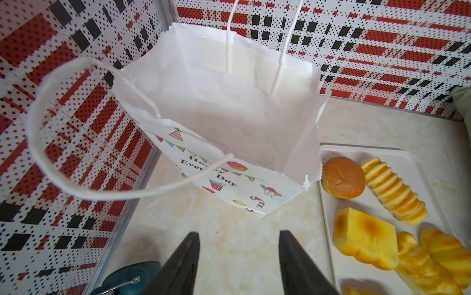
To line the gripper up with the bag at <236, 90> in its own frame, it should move 0.2 centimeters left and 4.1 centimeters up.
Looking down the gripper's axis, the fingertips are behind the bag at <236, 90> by 21.9 centimeters.
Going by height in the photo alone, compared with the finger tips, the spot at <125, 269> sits lower.
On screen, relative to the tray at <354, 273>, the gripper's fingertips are higher.
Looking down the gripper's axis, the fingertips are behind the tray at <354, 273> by 11.7 centimeters.
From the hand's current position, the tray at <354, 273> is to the right.
